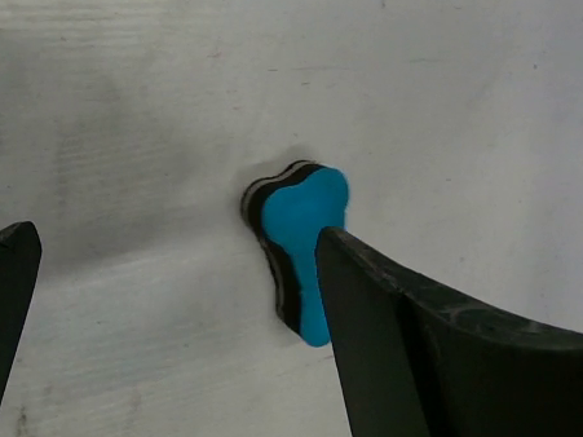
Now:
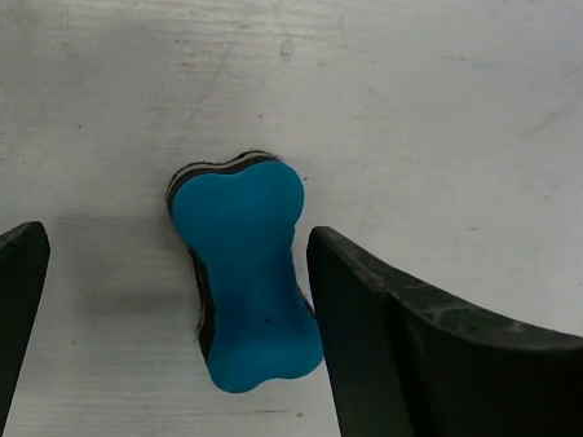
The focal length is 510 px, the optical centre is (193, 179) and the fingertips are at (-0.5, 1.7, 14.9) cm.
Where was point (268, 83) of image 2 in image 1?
[296, 108]
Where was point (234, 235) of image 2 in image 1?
[308, 229]
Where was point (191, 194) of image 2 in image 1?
[274, 205]
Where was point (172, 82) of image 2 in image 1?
[229, 123]
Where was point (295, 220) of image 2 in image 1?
[344, 207]
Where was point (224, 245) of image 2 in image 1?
[301, 238]
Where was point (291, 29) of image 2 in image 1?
[305, 64]
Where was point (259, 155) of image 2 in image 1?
[305, 164]
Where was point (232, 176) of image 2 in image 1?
[299, 185]
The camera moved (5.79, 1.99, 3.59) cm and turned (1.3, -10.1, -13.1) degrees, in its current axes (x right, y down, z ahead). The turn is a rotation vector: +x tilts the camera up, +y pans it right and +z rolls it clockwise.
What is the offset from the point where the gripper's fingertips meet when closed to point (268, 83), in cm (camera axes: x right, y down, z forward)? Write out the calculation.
Match in image 1: (296, 108)
Lens distortion: small
With the camera's turn undone = (296, 108) rotated by (-1.3, 10.1, 13.1) degrees = (406, 153)
Parallax in x = 406 - 268 = 138 px
Pixels from centre = 406 - 193 = 213 px
Depth = (focal length * move right - pixels from centre * move ahead) / parallax = (510 * 5.79 - 213 * 3.59) / 138 = (2952.9 - 764.67) / 138 = 2188.23 / 138 = 15.9 cm
Right of the camera = (x - centre x) * depth / focal length = (268 - 193) * 15.9 / 510 = 2.3 cm
Down from the camera = (y - centre y) * depth / focal length = (83 - 179) * 15.9 / 510 = -3.0 cm
Offset = (right, down, depth) - fingertips = (2.3, -3.0, 15.9) - (-0.5, 1.7, 14.9) = (2.8, -4.7, 1.0) cm
Is that point where the fingertips would close? no
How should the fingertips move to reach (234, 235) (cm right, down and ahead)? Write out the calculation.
Match in image 1: (308, 229)
Lens distortion: small
With the camera's turn undone = (308, 229) rotated by (-1.3, 10.1, 13.1) degrees = (390, 281)
Parallax in x = 390 - 234 = 156 px
Pixels from centre = 390 - 193 = 197 px
Depth = (focal length * move right - pixels from centre * move ahead) / parallax = (510 * 5.79 - 197 * 3.59) / 156 = (2952.9 - 707.23) / 156 = 2245.67 / 156 = 14.4 cm
Right of the camera = (x - centre x) * depth / focal length = (234 - 193) * 14.4 / 510 = 1.2 cm
Down from the camera = (y - centre y) * depth / focal length = (235 - 179) * 14.4 / 510 = 1.6 cm
Offset = (right, down, depth) - fingertips = (1.2, 1.6, 14.4) - (-0.5, 1.7, 14.9) = (1.7, -0.1, -0.5) cm
Is that point where the fingertips would close? yes
